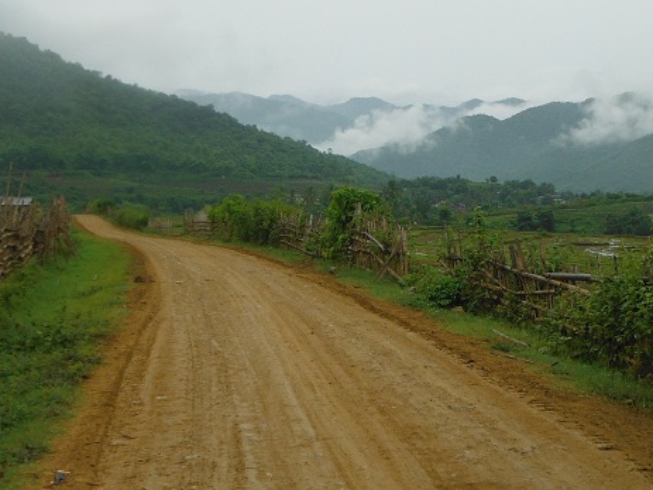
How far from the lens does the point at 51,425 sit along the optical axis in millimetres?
7223

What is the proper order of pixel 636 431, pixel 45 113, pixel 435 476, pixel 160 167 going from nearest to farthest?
pixel 435 476
pixel 636 431
pixel 45 113
pixel 160 167

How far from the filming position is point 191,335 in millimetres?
11666

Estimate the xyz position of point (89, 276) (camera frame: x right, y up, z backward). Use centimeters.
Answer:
(-695, -89, -2227)

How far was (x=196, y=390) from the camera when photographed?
8.39 m

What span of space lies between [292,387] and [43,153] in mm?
37482

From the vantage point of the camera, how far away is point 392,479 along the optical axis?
5.66 meters

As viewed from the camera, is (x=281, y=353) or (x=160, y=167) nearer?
(x=281, y=353)

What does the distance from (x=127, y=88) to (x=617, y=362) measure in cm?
7616

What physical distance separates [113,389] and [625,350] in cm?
602

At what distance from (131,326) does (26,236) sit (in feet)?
31.6

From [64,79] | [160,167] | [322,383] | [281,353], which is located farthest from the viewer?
[160,167]

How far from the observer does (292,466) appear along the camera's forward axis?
5.96 m

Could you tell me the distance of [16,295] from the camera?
15.6m

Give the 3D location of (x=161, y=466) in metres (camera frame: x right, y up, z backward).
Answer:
(-1.30, -1.75, -6.03)

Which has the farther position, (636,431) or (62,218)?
(62,218)

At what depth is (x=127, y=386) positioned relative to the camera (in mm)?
8718

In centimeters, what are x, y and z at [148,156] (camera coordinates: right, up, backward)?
(-1693, 853, -7146)

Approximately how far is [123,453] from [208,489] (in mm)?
1198

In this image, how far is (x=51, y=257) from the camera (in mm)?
24879

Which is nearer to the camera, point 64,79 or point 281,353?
point 281,353

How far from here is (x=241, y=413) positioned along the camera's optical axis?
746cm

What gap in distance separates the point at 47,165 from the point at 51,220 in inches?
842
